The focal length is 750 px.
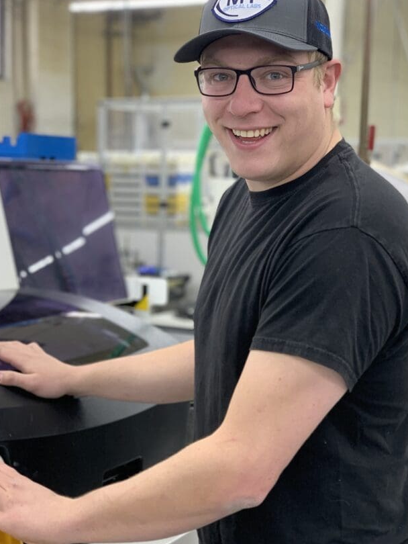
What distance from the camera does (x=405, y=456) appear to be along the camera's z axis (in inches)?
34.6

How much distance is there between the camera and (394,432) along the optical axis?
0.86 metres

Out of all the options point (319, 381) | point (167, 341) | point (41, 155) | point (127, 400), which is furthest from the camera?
point (41, 155)

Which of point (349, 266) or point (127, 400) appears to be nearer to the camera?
point (349, 266)

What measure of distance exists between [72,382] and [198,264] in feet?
8.02

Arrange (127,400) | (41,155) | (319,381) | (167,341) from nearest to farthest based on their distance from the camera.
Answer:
(319,381) → (127,400) → (167,341) → (41,155)

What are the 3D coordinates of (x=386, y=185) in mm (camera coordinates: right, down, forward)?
(204, -96, 834)

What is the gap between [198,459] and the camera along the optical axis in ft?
2.44

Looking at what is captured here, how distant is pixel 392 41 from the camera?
8868 mm

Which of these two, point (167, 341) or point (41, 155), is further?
point (41, 155)

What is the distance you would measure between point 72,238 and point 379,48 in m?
7.95

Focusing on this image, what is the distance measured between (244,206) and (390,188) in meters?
0.22

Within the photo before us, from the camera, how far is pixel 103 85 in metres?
10.2

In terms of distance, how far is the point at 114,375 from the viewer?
1081mm

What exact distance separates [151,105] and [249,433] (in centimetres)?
331

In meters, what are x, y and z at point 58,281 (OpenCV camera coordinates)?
(-0.30, 0.02, 1.58)

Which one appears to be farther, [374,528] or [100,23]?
[100,23]

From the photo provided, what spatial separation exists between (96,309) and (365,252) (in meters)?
0.75

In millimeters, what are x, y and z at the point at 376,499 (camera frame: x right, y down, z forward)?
(197, 260, 842)

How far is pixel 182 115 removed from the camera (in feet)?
25.1

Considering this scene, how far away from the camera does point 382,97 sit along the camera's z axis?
8982 mm

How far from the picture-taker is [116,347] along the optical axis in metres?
1.27

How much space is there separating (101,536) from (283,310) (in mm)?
301
